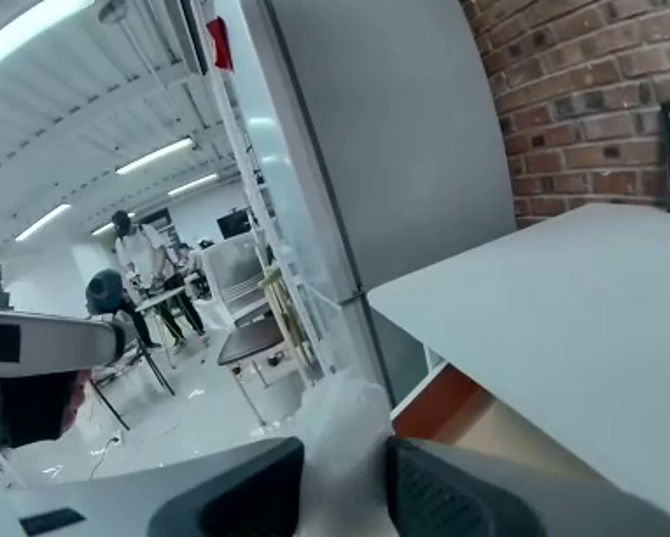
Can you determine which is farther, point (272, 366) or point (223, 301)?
point (272, 366)

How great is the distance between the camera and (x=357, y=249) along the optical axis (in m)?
0.509

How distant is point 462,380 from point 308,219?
1.225 feet

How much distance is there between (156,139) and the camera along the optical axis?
3460mm

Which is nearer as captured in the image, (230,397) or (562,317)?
(562,317)

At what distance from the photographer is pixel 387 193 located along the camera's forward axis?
514mm

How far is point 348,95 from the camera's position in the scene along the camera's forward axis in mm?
465

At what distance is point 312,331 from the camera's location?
1074 millimetres

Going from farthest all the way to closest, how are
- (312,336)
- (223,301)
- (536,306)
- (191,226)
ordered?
(191,226) → (223,301) → (312,336) → (536,306)

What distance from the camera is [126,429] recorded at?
1.515 m

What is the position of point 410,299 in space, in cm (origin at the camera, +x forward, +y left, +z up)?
(29.5, -8.6, -3.5)

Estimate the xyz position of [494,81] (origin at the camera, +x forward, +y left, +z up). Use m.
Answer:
(0.600, -0.422, 0.527)

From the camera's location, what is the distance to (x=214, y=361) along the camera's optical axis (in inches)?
85.18

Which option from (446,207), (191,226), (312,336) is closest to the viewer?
(446,207)

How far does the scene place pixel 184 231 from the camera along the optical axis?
391.5 cm

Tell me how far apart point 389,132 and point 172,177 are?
4221 mm

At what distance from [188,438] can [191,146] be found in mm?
3746

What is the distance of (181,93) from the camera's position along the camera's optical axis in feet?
8.962

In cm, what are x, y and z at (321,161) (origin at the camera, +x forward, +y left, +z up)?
(46.7, 2.5, 19.0)

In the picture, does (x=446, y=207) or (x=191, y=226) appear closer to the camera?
(x=446, y=207)

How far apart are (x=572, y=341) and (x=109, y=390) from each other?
361.2cm

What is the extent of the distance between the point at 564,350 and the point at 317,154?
0.451m

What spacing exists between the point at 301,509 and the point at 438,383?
32.2 centimetres
